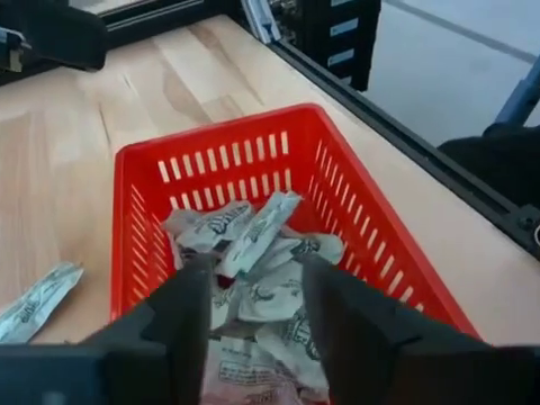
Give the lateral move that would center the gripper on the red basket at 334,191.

4.5 cm to the right to line up with the red basket at 334,191.

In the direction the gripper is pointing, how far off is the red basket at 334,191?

Estimated 7.8 cm.

